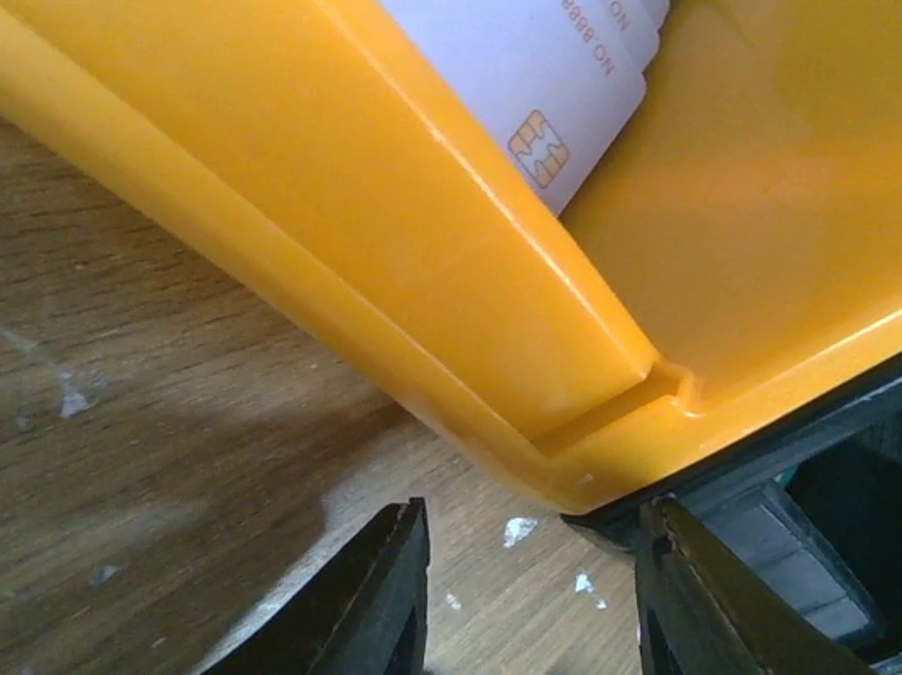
The distance from the fingertips to the yellow bin at (804, 210) is 2.4 inches.
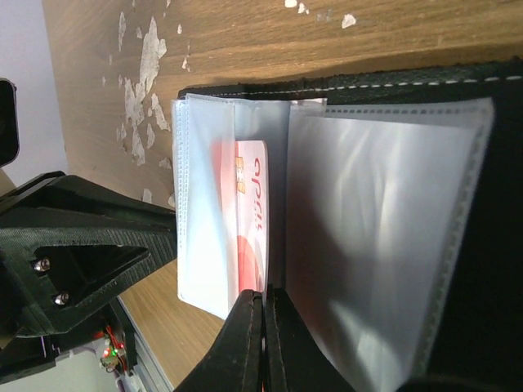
The distance from the fingertips to the black card holder at (478, 346) is 2.1 inches.
